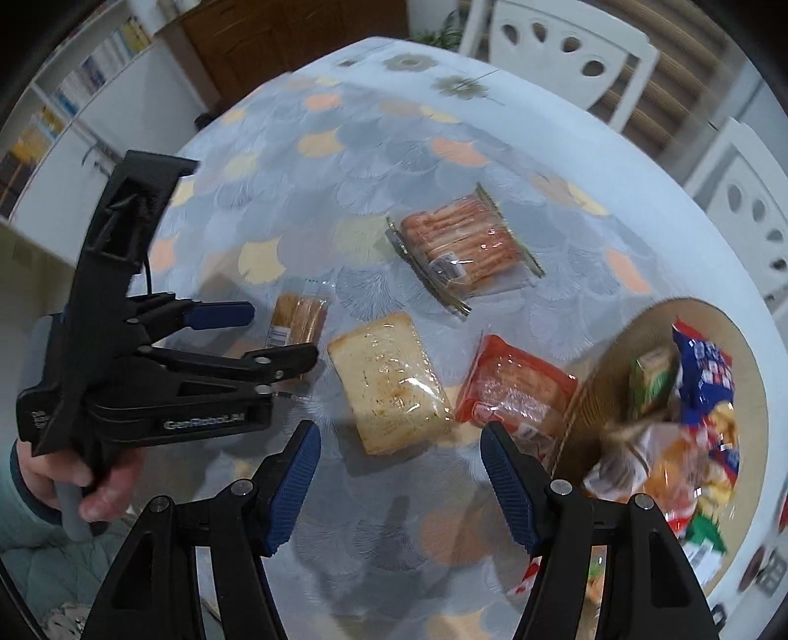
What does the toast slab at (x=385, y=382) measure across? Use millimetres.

approximately 46 mm

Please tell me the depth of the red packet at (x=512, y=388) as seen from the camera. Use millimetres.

approximately 158 mm

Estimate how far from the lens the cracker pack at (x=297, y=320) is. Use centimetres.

approximately 19.2 cm

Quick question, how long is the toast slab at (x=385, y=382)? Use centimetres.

approximately 6.8 cm

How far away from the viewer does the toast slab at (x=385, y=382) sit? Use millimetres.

approximately 151 mm

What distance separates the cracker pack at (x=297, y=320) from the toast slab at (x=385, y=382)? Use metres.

approximately 0.080 m

